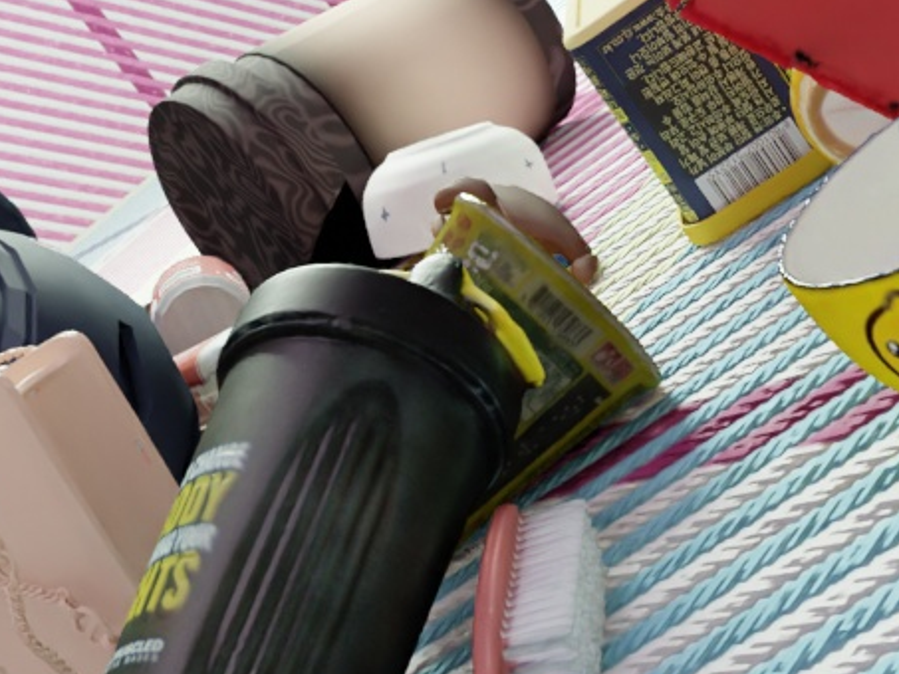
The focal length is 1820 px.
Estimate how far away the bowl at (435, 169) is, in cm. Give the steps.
Edges: (364, 222), (543, 155)
Real size ~ 10.4 cm
Apparent size = sqrt((543 - 364)**2 + (222 - 155)**2) = 191 px
Depth = focal length * real size / apparent size = 1820 * 10.4 / 191 = 99.1 cm
